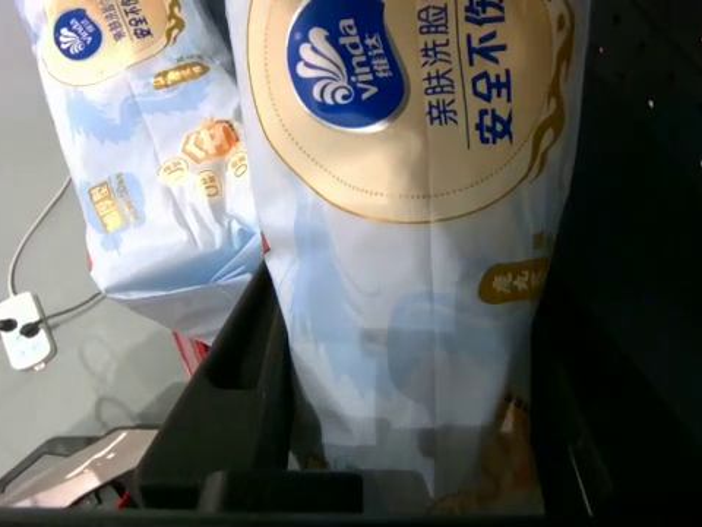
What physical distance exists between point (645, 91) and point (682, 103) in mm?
24

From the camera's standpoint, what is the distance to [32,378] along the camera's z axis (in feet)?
3.620

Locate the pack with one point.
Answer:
(408,218)

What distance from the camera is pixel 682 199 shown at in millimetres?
277

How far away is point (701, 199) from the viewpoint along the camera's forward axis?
10.74 inches

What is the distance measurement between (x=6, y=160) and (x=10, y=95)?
18.8 centimetres

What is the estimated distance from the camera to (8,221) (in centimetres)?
119.3

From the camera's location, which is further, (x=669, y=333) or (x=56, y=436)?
(x=56, y=436)

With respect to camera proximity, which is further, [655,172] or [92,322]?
[92,322]

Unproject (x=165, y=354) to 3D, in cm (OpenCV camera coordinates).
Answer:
(-43.2, 21.4, 113.0)

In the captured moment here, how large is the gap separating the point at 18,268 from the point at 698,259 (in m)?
1.351

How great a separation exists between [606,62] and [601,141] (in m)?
0.053

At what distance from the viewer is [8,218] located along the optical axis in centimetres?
119.5

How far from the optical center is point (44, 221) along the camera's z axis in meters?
1.202

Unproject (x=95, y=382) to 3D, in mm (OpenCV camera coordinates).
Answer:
(-578, 271, 1098)

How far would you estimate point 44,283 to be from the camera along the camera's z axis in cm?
116.4

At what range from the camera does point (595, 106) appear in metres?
0.315
